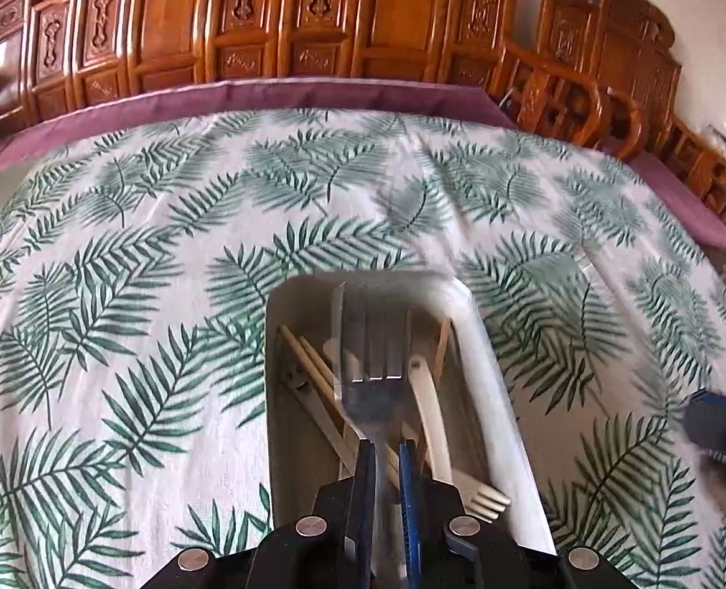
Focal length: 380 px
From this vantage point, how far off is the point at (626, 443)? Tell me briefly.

About 22.3 cm.

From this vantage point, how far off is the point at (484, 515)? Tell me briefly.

About 16.3 cm.

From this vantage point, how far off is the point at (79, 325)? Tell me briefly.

About 24.4 cm.

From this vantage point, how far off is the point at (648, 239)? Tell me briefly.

About 43.4 cm.

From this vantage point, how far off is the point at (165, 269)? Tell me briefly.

About 29.0 cm.

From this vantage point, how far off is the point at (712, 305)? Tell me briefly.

About 36.7 cm.

